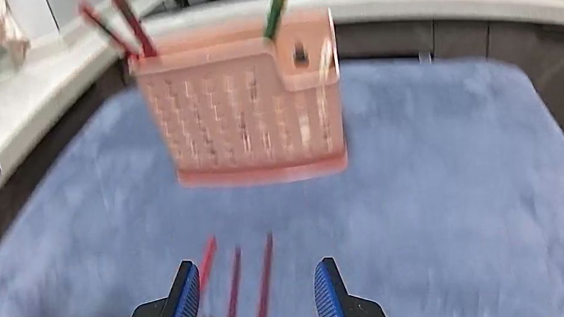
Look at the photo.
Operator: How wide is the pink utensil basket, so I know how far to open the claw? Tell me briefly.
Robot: I'd say 7.0 inches.
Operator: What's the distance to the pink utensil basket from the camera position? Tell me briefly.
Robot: Estimated at 13.0 inches.
